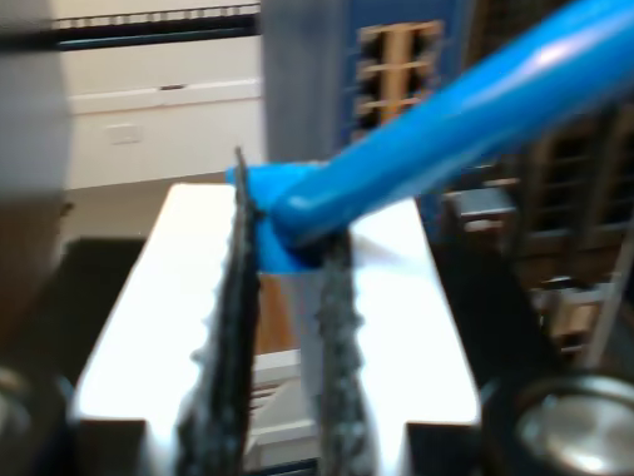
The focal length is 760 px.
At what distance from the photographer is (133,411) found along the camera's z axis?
0.224ft

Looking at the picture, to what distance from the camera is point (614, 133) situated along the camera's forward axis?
0.29 meters

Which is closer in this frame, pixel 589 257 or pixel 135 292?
pixel 135 292

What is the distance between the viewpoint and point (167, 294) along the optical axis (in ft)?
0.28

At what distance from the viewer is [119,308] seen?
0.08 metres

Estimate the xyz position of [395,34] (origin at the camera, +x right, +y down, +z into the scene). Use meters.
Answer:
(0.028, -0.072, 0.268)

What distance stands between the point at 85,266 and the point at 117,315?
12 mm

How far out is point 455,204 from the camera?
1.002 ft

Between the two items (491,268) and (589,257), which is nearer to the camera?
(491,268)

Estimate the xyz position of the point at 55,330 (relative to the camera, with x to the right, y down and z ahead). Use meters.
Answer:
(-0.027, 0.009, 0.079)

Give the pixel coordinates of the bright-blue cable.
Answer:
(501,78)

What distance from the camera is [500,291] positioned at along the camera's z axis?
88 millimetres

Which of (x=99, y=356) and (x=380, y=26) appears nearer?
(x=99, y=356)

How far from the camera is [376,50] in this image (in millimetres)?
272

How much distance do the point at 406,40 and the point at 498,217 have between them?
0.273 ft

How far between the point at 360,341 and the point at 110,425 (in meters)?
0.03

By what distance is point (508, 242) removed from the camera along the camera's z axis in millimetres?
314

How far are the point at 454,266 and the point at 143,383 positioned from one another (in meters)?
0.04
